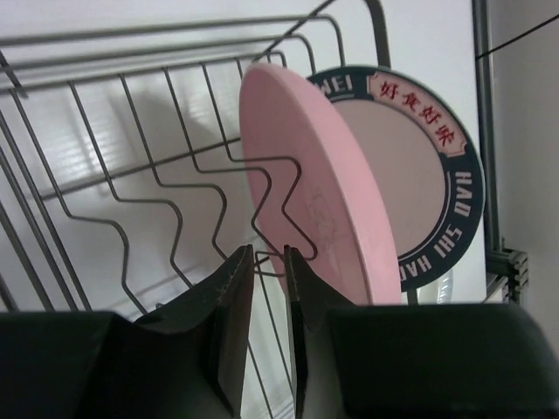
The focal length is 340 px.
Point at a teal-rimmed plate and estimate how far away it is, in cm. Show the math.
Position in the image: (437, 201)
Edge pixels: (371, 66), (457, 262)
Size in the image = √((457 − 371)² + (262 − 66)²) = 214 px
True size ≈ 14.6 cm
Distance from the camera = focal length × true size ÷ size in the image = 340 × 14.6 ÷ 214 = 23.2 cm
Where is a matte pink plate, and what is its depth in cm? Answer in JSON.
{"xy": [328, 166], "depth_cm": 15.4}
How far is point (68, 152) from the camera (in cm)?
22.2
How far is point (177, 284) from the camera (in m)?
0.28
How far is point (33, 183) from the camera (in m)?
0.21
